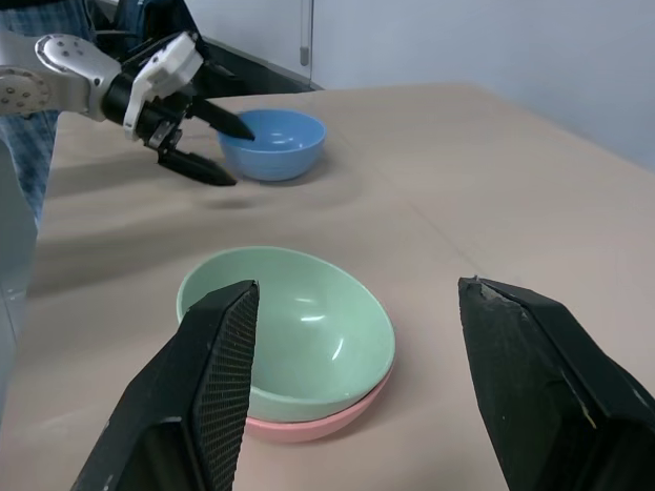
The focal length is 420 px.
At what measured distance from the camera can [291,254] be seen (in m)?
0.293

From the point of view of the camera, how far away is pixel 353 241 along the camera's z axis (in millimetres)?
420

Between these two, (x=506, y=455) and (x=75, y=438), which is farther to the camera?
(x=75, y=438)

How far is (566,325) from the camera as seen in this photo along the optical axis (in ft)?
0.228

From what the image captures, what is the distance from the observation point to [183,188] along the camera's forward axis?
464 mm

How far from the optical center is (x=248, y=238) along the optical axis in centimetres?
40.9

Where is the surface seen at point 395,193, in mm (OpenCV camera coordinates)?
(82, -62, 500)

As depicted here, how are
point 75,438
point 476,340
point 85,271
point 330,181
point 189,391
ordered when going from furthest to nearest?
point 330,181
point 85,271
point 75,438
point 476,340
point 189,391

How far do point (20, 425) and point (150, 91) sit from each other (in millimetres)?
277

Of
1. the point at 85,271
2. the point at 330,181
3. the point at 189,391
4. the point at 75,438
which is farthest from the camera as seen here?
the point at 330,181

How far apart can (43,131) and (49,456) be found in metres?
0.766

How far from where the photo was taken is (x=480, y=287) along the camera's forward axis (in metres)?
0.091

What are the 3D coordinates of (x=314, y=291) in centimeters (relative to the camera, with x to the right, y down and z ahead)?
(-0.9, 3.4, 30.6)

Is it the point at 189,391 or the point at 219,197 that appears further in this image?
the point at 219,197

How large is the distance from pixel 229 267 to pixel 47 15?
0.789 metres

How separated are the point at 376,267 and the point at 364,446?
174 millimetres

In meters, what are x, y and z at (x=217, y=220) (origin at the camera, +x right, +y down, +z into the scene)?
(-0.113, -0.026, 0.425)

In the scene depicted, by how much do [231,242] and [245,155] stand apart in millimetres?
108

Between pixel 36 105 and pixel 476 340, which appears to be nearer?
pixel 476 340

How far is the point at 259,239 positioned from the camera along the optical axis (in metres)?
0.409

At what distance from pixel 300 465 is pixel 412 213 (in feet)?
0.995

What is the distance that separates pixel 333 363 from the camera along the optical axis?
0.921 feet

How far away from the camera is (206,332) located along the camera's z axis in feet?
0.233
